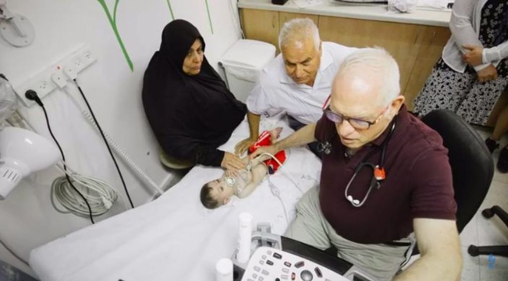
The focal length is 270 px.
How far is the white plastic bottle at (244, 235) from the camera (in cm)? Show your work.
Edges: (246, 212), (243, 264)
True size: about 17.4 cm
Size in the image = sqrt((246 - 243)^2 + (264 - 212)^2) = 52 px
Depth = focal length * true size / size in the image = 270 * 17.4 / 52 = 90.3 cm
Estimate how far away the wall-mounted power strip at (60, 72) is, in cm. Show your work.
Edges: (19, 98), (94, 52)
True size: about 37.4 cm
Size in the image = sqrt((94 - 19)^2 + (98 - 52)^2) = 88 px
Depth = focal length * true size / size in the image = 270 * 37.4 / 88 = 114.8 cm
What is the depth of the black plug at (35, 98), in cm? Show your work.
Edges: (24, 93), (43, 105)
True size: about 8.8 cm
Size in the image = sqrt((43 - 24)^2 + (105 - 93)^2) = 22 px
Depth = focal length * true size / size in the image = 270 * 8.8 / 22 = 108.0 cm
